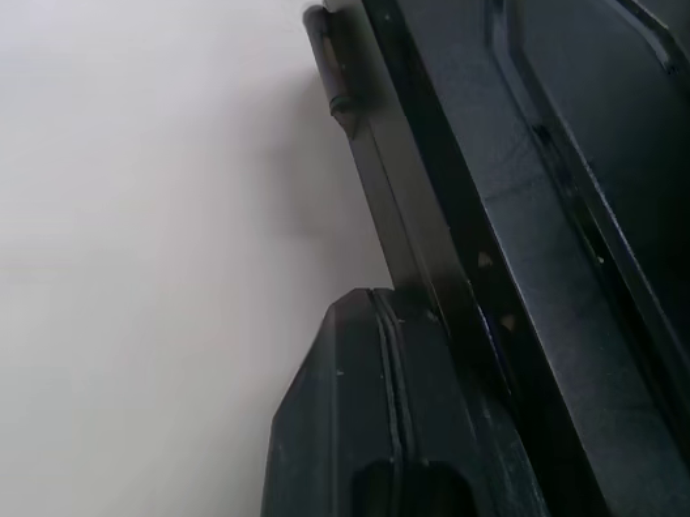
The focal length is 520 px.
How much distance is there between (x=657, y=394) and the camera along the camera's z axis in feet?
0.21

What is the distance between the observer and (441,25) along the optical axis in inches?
3.57

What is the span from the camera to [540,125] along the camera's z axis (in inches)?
3.25

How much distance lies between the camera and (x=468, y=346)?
0.07 meters

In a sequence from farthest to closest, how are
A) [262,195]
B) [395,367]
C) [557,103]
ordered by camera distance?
[262,195] → [557,103] → [395,367]

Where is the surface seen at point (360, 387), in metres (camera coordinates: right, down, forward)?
(0.002, 0.015, 0.061)

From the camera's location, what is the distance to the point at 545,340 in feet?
0.22

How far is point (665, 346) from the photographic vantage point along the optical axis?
2.69 inches

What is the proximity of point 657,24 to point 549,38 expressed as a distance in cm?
2.6

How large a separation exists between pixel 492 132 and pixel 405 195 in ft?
0.06

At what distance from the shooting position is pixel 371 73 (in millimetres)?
97

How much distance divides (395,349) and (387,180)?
0.04 metres

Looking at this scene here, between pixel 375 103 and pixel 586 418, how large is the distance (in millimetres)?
64

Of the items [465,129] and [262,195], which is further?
[262,195]

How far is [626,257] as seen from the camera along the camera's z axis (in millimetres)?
73

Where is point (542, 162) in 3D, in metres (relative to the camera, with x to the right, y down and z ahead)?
(0.030, -0.015, 0.079)

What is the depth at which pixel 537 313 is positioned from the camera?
0.221ft

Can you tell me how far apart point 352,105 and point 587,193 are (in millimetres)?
50

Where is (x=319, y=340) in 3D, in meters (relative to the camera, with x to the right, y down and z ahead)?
(-0.003, 0.011, 0.070)

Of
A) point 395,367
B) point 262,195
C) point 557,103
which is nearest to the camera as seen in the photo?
point 395,367

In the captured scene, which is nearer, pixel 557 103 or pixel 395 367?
pixel 395 367
